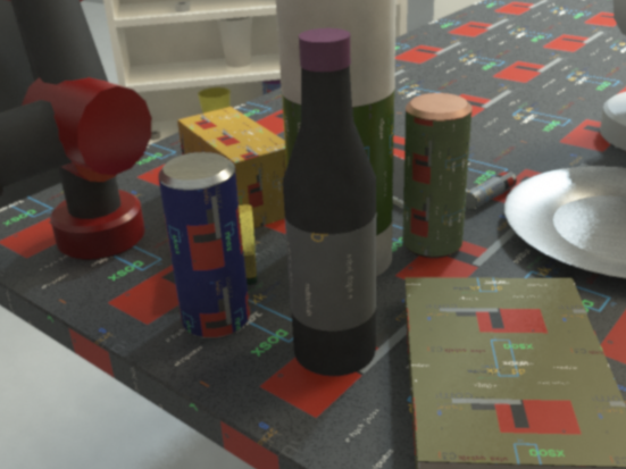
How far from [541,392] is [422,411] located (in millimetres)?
77

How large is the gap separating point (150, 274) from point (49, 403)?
0.96 m

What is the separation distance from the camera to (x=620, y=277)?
1.983 ft

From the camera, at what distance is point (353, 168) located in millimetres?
446

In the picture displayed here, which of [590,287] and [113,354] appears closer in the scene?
[113,354]

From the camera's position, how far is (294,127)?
1.832 ft

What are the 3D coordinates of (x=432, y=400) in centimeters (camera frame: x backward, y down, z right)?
(-46.0, 10.3, 7.4)

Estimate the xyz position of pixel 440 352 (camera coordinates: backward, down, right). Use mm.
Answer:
(-499, 80, 86)

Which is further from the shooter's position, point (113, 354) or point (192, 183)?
point (113, 354)

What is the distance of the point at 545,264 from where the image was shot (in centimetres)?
62.6

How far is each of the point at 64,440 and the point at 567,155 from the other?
1.05 m

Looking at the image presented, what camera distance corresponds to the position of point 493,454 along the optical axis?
42.0 centimetres

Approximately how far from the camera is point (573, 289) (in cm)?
55.6

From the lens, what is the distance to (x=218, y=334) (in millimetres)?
549

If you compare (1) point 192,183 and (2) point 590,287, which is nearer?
(1) point 192,183

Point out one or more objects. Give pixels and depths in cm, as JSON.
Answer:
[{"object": "can", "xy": [206, 243], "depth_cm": 50.9}, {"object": "book", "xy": [515, 390], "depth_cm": 46.5}, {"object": "battery", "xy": [490, 190], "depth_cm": 71.5}]

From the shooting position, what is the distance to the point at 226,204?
0.50 metres

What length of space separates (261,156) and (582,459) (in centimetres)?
37.7
